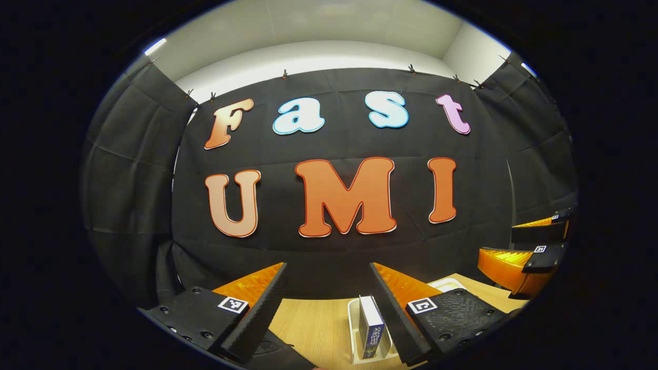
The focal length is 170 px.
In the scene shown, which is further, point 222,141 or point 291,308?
point 222,141

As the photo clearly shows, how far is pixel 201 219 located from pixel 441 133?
1.268 metres

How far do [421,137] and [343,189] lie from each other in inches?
16.96

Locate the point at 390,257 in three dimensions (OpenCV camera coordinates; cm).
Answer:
(24.9, 32.8, 58.2)

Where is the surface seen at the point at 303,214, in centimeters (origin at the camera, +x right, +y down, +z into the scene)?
(-9.6, 12.5, 61.4)

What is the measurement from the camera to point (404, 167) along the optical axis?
0.611 meters

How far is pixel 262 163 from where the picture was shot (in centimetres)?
65.8

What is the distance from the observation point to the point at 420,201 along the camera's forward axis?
59.3cm

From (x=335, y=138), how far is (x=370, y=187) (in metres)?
0.255

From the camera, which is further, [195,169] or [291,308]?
[195,169]

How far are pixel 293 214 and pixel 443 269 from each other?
721 millimetres

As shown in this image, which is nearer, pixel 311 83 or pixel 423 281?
pixel 423 281

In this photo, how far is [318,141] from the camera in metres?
0.650

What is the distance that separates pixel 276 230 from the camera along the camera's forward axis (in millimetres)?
619

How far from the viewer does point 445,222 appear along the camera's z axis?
0.566m

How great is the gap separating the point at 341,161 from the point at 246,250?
59.3 centimetres

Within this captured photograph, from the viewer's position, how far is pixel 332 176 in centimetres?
62.1

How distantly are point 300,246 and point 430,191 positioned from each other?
0.577 m

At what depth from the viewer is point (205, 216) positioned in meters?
0.665

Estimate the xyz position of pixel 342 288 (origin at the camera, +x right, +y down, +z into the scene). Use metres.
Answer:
(0.060, 0.506, 0.596)

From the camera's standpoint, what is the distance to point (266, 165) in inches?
25.79
